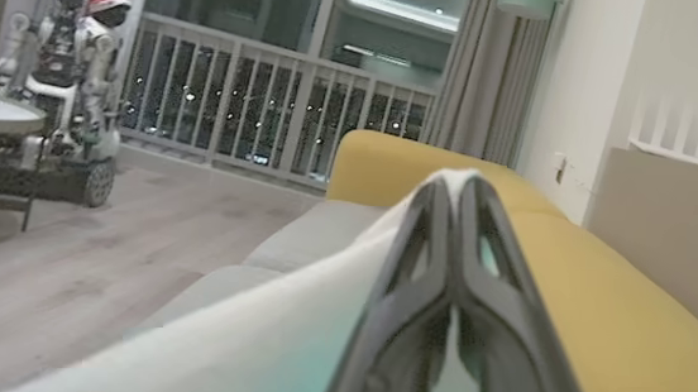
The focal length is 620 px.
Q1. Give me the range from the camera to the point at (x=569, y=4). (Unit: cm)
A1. 310.9

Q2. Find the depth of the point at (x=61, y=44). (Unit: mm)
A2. 2944

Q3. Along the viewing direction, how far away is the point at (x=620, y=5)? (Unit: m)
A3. 2.022

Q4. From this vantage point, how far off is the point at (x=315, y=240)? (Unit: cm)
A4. 202.4

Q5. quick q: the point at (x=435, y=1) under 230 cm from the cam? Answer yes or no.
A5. no

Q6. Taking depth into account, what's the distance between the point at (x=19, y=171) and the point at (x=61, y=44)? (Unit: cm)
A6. 58.2

